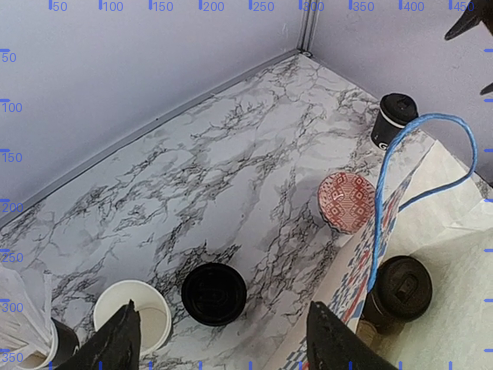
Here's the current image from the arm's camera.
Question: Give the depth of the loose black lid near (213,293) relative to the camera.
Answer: about 39.3 centimeters

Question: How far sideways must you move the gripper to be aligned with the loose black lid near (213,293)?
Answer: left 1.1 centimeters

